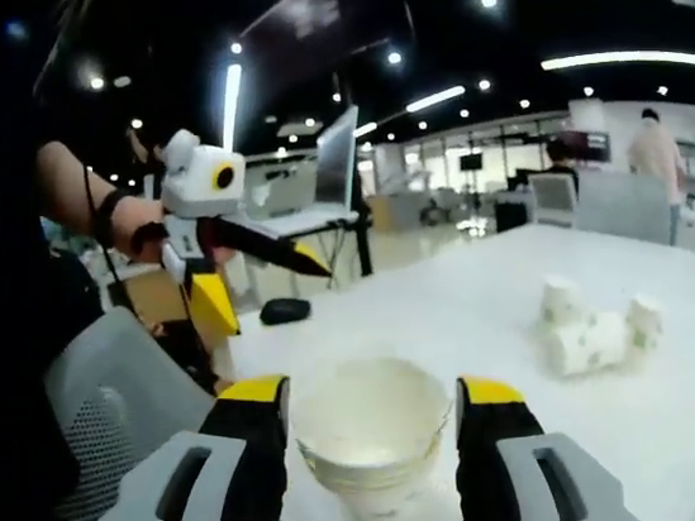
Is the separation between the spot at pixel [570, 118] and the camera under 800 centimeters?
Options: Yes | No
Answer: Yes
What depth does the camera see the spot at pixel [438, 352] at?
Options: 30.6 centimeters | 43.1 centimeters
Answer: 30.6 centimeters
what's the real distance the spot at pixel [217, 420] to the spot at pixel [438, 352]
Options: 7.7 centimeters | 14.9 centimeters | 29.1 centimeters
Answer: 29.1 centimeters
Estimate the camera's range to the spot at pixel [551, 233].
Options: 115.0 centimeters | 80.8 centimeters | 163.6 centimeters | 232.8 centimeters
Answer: 80.8 centimeters
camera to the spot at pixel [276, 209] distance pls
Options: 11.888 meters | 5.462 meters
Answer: 5.462 meters
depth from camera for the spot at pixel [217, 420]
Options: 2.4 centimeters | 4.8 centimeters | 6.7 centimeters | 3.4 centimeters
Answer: 6.7 centimeters
